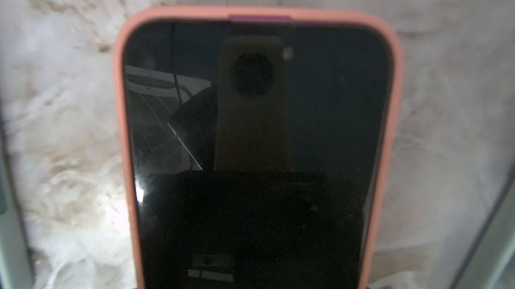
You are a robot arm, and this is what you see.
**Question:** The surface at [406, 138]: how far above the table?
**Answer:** It's 0.0cm up.

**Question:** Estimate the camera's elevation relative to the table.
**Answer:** It's 8.9cm up.

